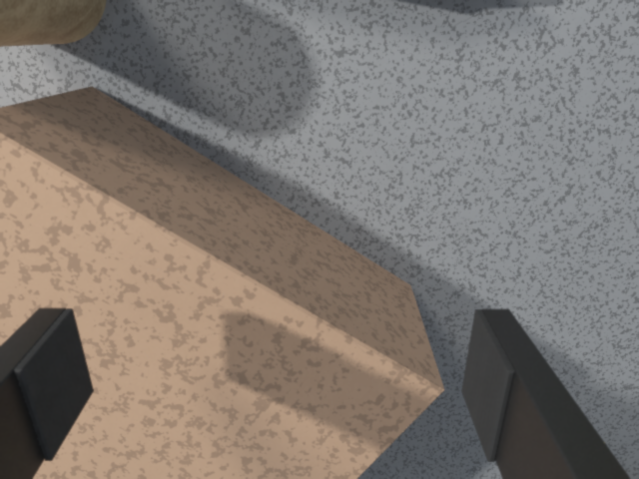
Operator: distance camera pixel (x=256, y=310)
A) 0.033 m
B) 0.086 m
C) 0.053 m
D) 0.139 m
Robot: D) 0.139 m
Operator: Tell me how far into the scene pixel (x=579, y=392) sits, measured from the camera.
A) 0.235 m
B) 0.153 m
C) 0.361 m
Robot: A) 0.235 m
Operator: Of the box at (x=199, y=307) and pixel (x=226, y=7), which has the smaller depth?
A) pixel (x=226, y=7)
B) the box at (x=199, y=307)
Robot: B) the box at (x=199, y=307)
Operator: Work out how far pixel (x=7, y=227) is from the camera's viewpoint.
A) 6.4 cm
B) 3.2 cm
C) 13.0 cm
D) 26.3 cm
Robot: C) 13.0 cm
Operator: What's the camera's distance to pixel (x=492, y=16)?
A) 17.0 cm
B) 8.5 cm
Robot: A) 17.0 cm
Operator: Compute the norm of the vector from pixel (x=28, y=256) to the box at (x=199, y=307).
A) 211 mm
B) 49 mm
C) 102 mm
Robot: B) 49 mm
